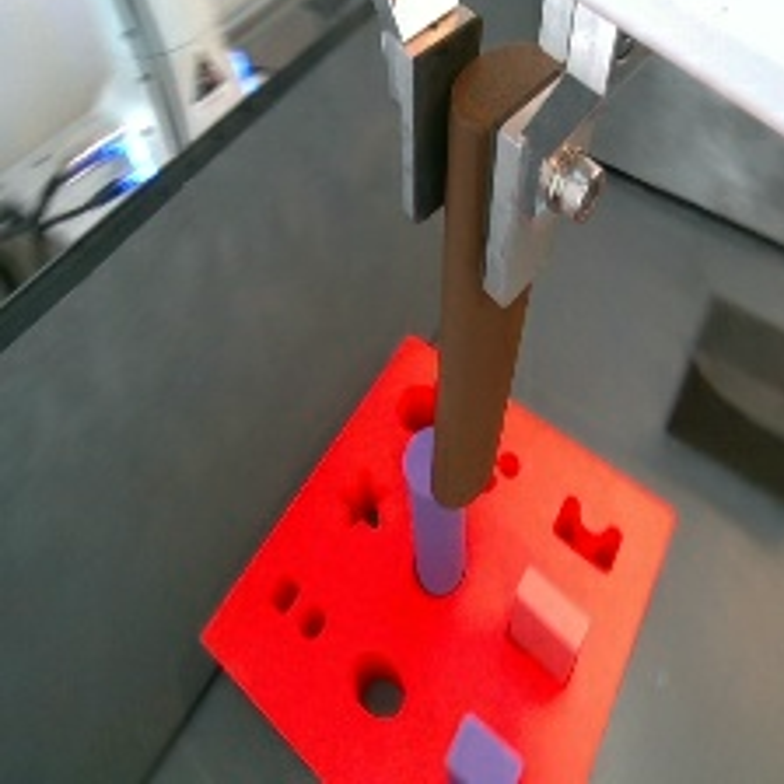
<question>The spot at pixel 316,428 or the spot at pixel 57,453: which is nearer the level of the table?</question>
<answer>The spot at pixel 316,428</answer>
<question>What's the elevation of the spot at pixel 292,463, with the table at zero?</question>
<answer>3.3 cm</answer>
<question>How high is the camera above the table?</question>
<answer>40.5 cm</answer>
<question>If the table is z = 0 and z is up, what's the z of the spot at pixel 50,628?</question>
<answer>7.6 cm</answer>
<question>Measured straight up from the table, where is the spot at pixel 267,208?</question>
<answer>12.9 cm</answer>
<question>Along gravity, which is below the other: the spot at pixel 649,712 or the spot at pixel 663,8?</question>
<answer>The spot at pixel 649,712</answer>
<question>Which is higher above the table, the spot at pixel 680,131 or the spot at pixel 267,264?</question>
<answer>The spot at pixel 267,264</answer>
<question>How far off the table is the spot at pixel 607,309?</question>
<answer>0.0 cm</answer>
